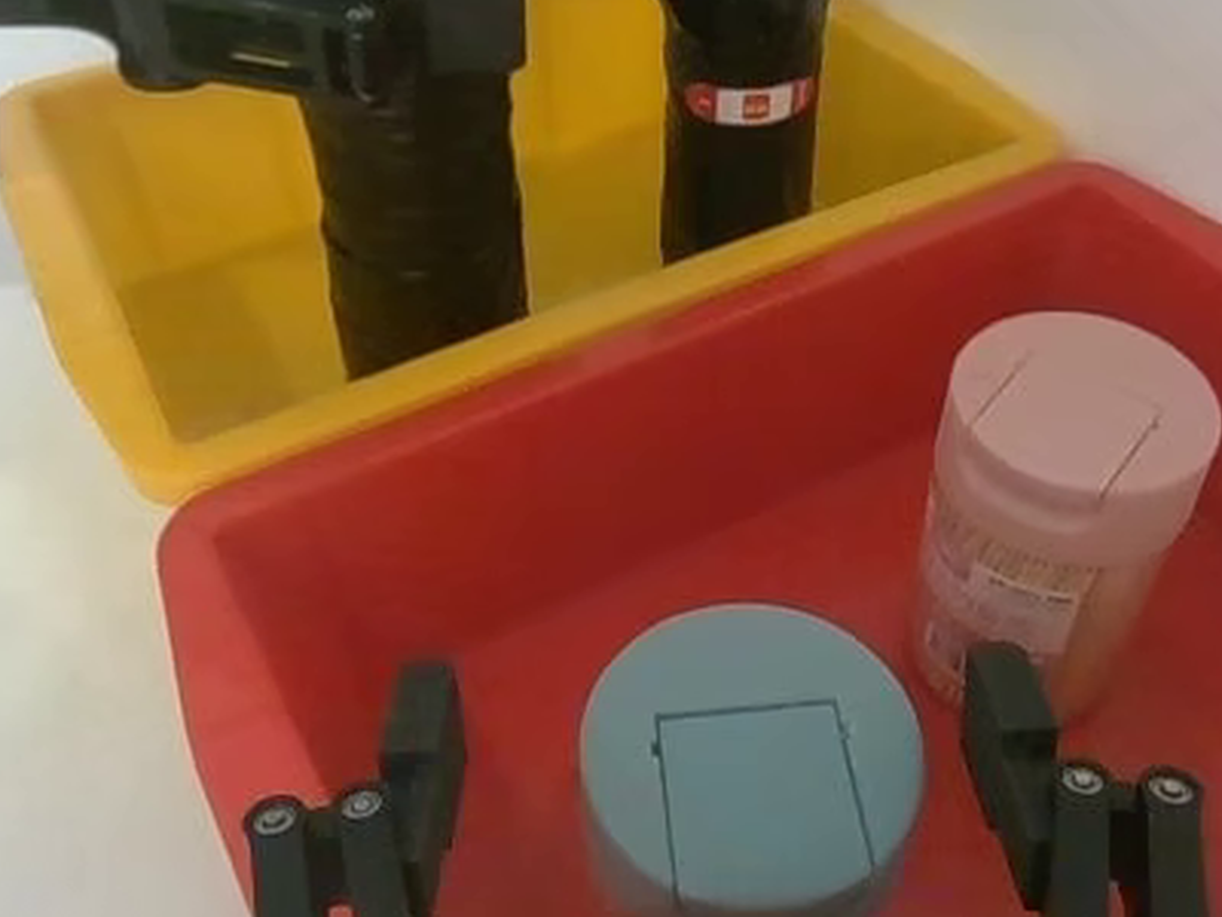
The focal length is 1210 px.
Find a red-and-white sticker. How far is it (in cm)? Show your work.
Location: (716, 102)
Endpoints: (688, 105), (811, 101)
Size in pixels = sqrt((811 - 688)^2 + (105 - 101)^2) = 123 px
Actual size: about 3.3 cm
Depth = focal length * actual size / size in pixels = 1210 * 3.3 / 123 = 32.5 cm
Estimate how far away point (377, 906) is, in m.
0.136
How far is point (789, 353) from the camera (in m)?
0.278
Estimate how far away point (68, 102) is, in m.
0.337
